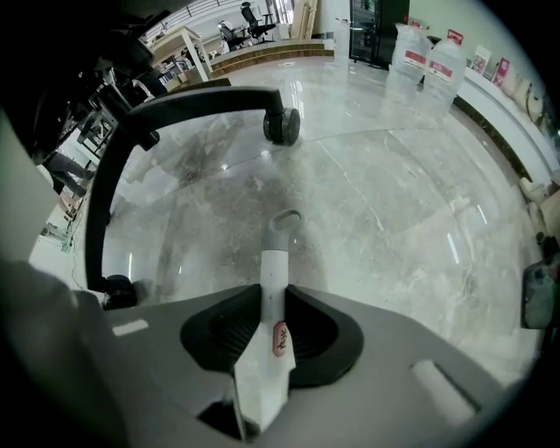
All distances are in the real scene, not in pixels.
The direct distance between the spot at pixel (247, 276) and the spot at pixel (212, 260) works out to 57mm.
Looking through the camera, the spot at pixel (370, 251) is about 136mm away.
The difference in camera distance, the spot at pixel (356, 133) minus the spot at pixel (247, 276), is 65mm.
By my estimate, the spot at pixel (301, 119) is 262mm from the camera.
Checking the spot at pixel (367, 272) against the spot at pixel (212, 260), the one with less depth is the spot at pixel (367, 272).
The spot at pixel (381, 296) is at a depth of 114mm.
The distance of the spot at pixel (356, 133) from the spot at pixel (367, 272) is about 260mm.
